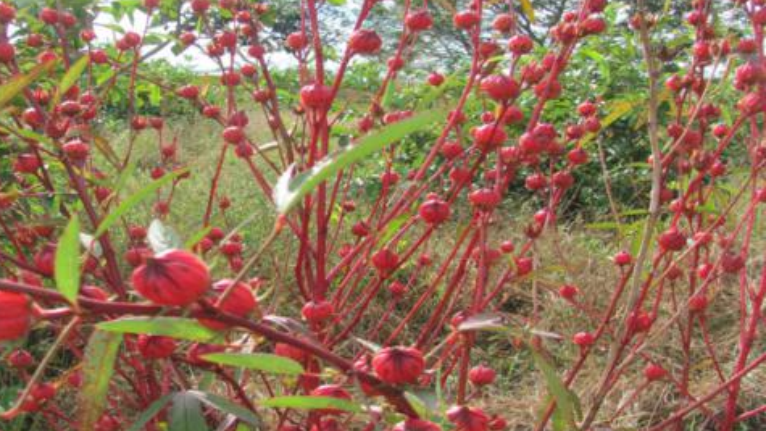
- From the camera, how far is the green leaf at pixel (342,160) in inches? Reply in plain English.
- It's 17.8 in away.
